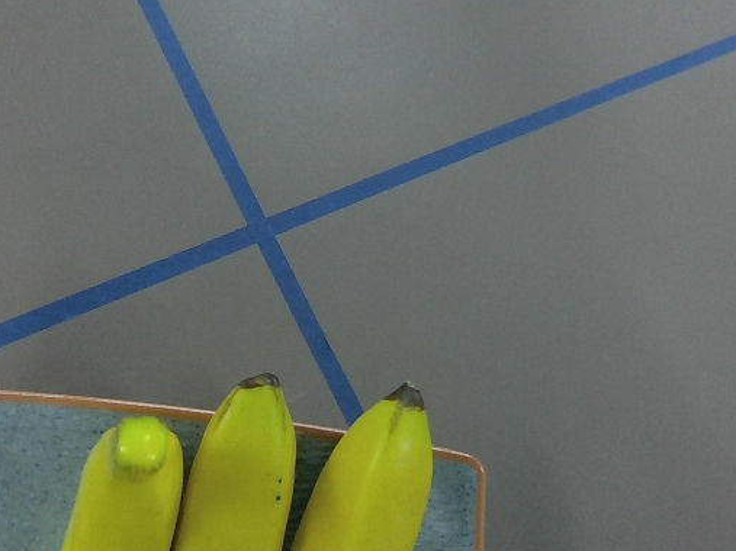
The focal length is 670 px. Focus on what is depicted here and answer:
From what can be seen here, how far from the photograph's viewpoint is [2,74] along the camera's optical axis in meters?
0.318

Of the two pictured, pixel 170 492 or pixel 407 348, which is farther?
pixel 407 348

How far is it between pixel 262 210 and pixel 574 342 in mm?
180

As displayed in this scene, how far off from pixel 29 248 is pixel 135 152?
6.7 centimetres

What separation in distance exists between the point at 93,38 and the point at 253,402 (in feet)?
0.732

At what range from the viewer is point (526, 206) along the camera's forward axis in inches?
15.00

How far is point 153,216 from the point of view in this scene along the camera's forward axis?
1.050 feet

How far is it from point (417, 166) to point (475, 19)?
0.107 meters

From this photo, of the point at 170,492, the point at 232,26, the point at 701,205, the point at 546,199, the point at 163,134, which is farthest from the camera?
the point at 701,205

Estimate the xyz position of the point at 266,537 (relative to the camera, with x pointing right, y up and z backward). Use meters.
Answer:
(-0.032, -0.083, -0.210)

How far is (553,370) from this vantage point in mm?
358

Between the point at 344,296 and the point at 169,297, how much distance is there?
0.279ft

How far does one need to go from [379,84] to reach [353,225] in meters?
0.086

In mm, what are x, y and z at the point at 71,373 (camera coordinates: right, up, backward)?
(-130, -43, -291)

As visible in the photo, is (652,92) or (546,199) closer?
(546,199)

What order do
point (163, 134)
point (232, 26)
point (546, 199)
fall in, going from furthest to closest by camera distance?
point (546, 199) → point (232, 26) → point (163, 134)

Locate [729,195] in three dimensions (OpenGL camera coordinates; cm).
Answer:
(22.3, 5.0, -42.5)

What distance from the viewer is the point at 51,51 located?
0.328 meters

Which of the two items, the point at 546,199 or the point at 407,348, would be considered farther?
the point at 546,199

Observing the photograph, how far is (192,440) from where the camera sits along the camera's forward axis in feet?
0.786

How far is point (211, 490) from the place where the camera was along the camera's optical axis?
0.687 ft

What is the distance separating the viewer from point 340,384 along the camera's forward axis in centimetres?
32.4

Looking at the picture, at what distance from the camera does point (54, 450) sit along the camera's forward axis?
22.9 centimetres
